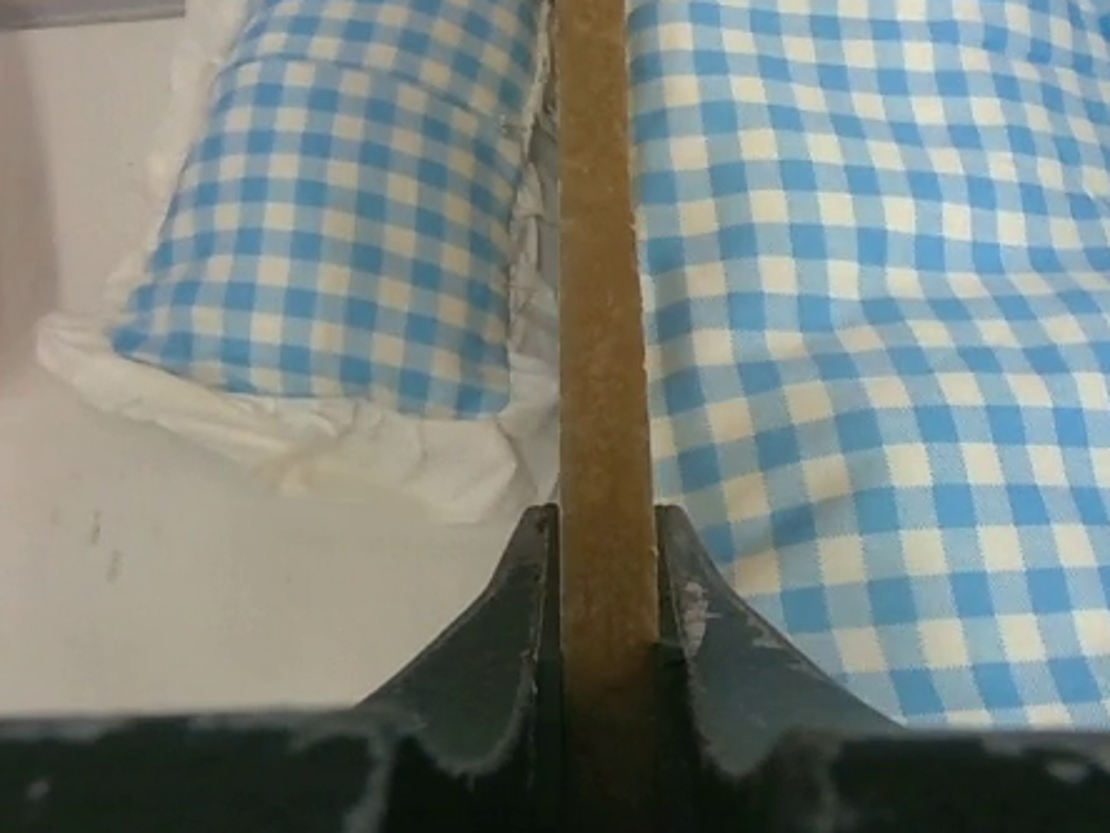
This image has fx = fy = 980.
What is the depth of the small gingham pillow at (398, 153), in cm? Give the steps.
Real size ≈ 11.8 cm
Edge pixels: (205, 128), (522, 170)
Size in pixels = √((522 − 205)² + (170 − 128)²) = 320 px
Distance = focal length × real size / size in pixels = 980 × 11.8 / 320 = 36.1 cm
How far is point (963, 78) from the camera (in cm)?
30.6
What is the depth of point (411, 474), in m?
0.346
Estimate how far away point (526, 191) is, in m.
0.382
